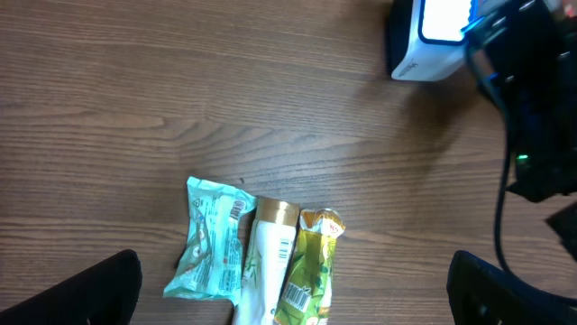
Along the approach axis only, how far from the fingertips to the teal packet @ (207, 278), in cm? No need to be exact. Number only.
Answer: 15
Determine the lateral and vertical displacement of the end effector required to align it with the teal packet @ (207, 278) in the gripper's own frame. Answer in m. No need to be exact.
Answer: left 0.09 / down 0.17
